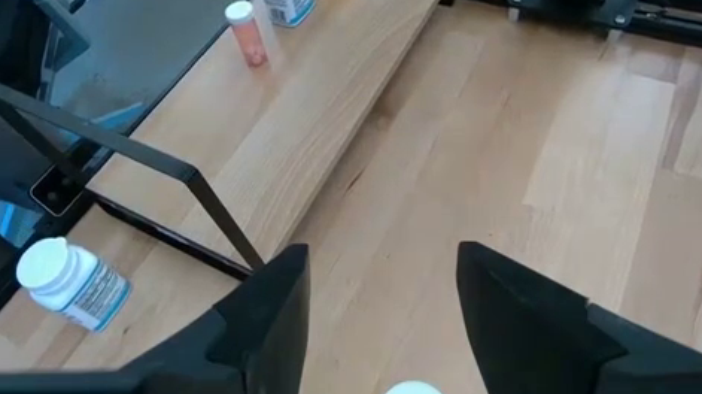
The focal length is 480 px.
**Question:** Judging by the image, how wide do you think the wide white cap at (42, 263) is? Reply in plain English.
**Answer:** The physical width of the wide white cap at (42, 263) comes out to 0.038 m.

**Question:** Give me a length estimate for the small bottle at (75, 285). Reply in plain English.
**Answer:** The length of the small bottle at (75, 285) is about 0.089 m.

**Question:** Camera distance of the small bottle at (75, 285)? Reply in plain English.
**Answer:** The small bottle at (75, 285) lies at roughly 0.363 m from the camera.

**Question:** Checking: how far is the small bottle at (75, 285) from the wide white cap at (42, 263)? Reply in plain English.
**Answer:** The estimated distance from the wide white cap at (42, 263) to the small bottle at (75, 285) is 0.028 m.

**Question:** What depth does the camera see the wide white cap at (42, 263) at? Reply in plain English.
**Answer:** The wide white cap at (42, 263) lies at roughly 0.352 m from the camera.

